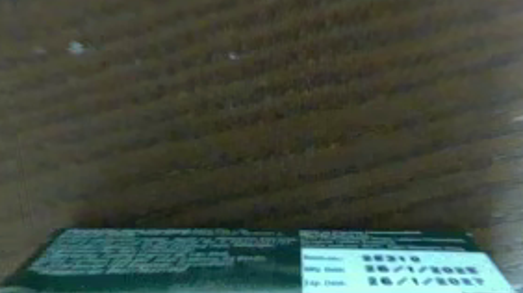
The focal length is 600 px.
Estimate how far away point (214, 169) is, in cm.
9.2
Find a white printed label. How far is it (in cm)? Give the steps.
Position in the image: (347, 273)
Endpoints: (301, 274), (499, 274)
Apparent size = 499 - 301 = 198 px
Physical size ≈ 2.5 cm
Depth = focal length × physical size / apparent size = 600 × 2.5 / 198 = 7.6 cm
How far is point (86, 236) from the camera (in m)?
0.091
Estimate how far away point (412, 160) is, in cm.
9.0
